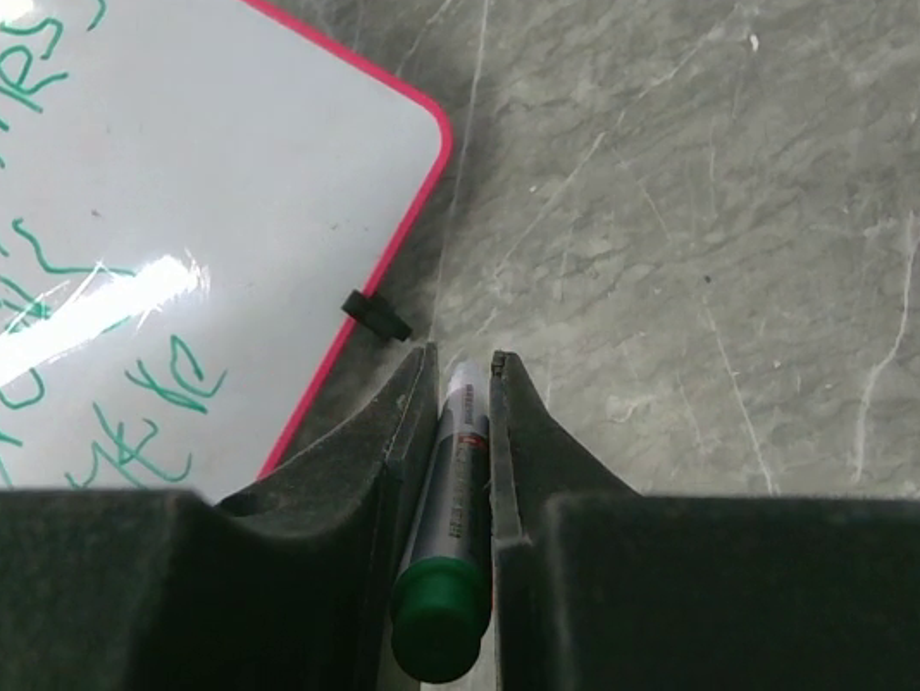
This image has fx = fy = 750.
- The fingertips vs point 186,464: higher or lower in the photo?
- higher
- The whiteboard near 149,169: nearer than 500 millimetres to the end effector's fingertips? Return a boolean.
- true
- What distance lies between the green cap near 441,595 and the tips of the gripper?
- 2.9 inches
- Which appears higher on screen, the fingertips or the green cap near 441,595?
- the fingertips
